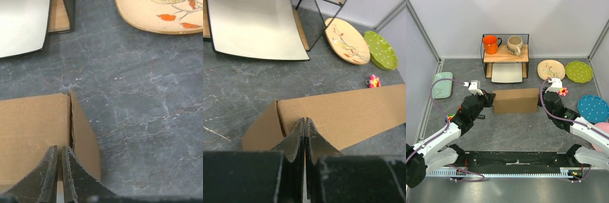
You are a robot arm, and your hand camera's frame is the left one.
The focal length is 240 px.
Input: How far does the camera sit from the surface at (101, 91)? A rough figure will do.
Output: 0.37 metres.
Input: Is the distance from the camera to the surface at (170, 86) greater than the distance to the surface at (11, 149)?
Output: Yes.
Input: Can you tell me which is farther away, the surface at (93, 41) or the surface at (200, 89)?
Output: It would be the surface at (93, 41).
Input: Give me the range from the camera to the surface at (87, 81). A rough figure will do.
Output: Looks like 0.38 metres.
